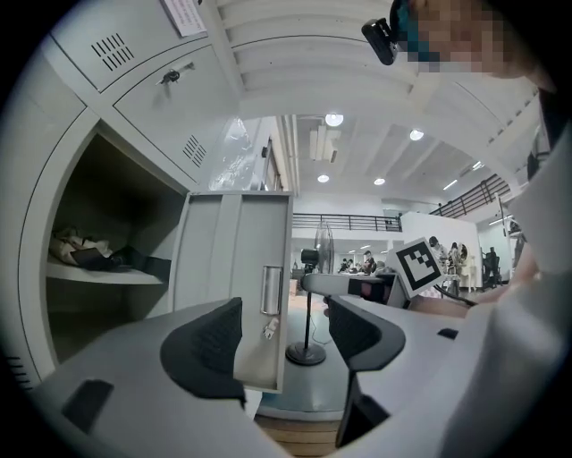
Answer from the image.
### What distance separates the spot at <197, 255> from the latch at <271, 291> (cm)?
17 cm.

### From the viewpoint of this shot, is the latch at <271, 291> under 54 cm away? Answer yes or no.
Yes.

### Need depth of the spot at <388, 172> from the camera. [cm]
452 cm.

